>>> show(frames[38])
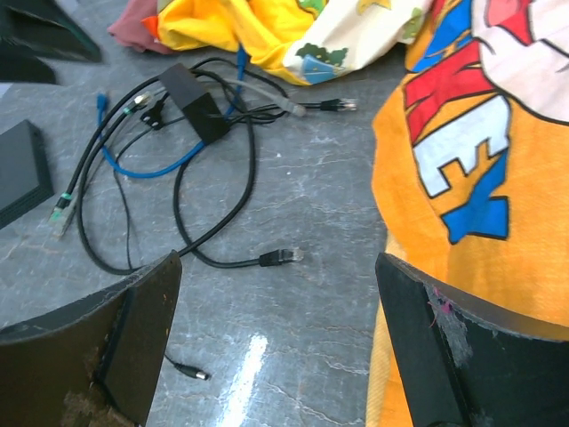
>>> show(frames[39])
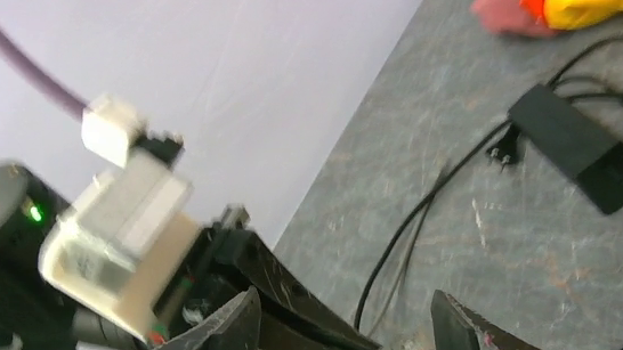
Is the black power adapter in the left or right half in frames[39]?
right
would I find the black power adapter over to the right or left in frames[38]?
left
